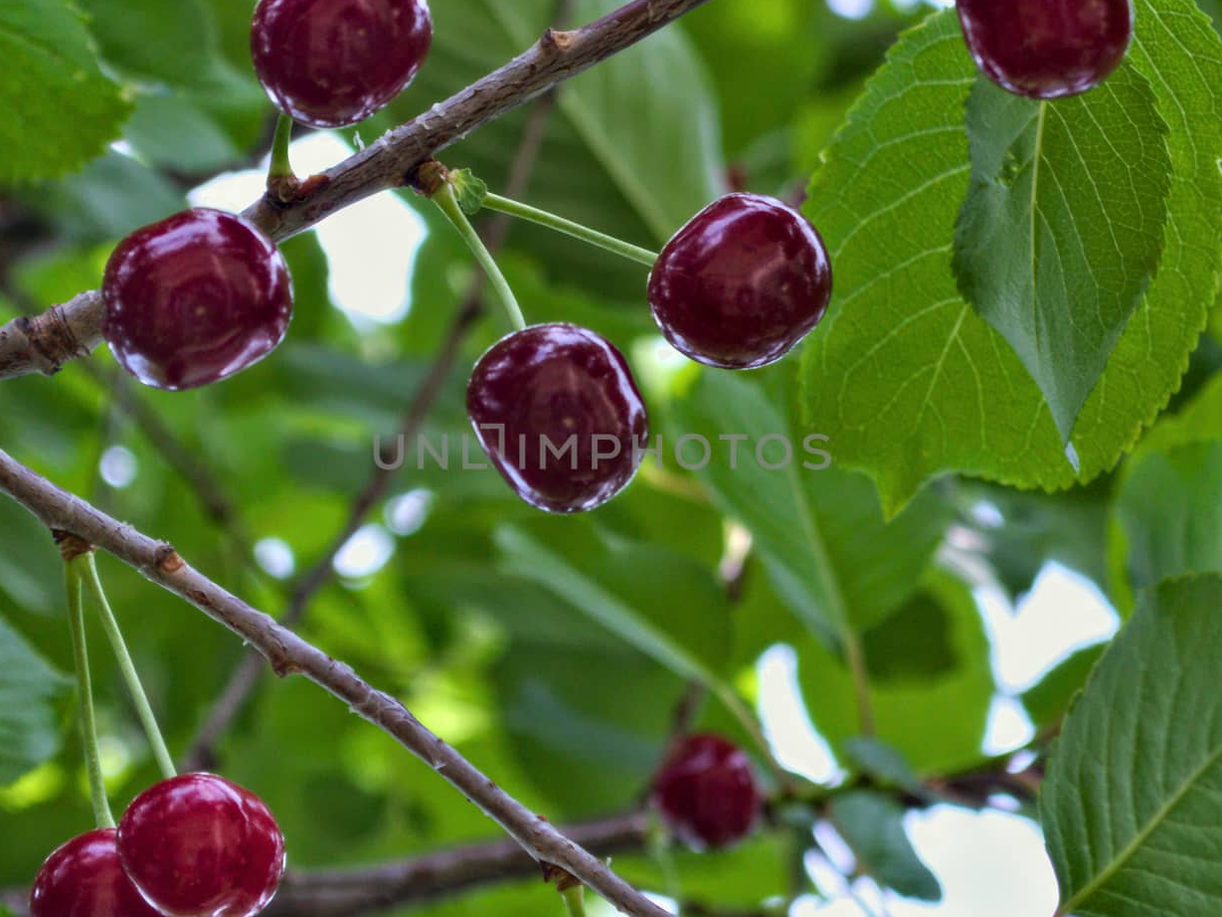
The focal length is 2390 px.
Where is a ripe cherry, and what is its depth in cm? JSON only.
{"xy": [1043, 1], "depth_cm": 23.1}
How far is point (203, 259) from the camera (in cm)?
23.8
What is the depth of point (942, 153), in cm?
27.5
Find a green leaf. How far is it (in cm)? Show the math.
Location: (913, 303)
Endpoints: (850, 465), (1194, 7)
Span in pixels = sqrt((1194 - 850)^2 + (465 - 7)^2) = 573 px
Real span ≈ 6.7 cm
Distance = focal length * real span / span in pixels = 2390 * 6.7 / 573 = 27.9 cm
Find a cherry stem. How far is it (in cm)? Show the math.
Location: (86, 694)
Endpoints: (70, 561), (101, 825)
Span in pixels = sqrt((101 - 70)^2 + (825 - 561)^2) = 266 px
Real span ≈ 2.8 cm
Distance = focal length * real span / span in pixels = 2390 * 2.8 / 266 = 25.2 cm
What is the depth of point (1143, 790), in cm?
29.2
